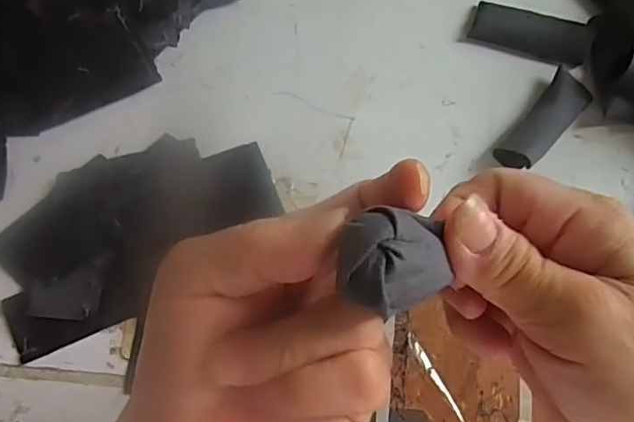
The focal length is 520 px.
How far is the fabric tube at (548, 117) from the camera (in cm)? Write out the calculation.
Opposite edges: (577, 79), (505, 167)
Real size ≈ 9.8 cm
Size in pixels = √((577 - 505)² + (167 - 79)²) = 114 px
Distance from the camera = focal length × real size / size in pixels = 520 × 9.8 / 114 = 44.7 cm
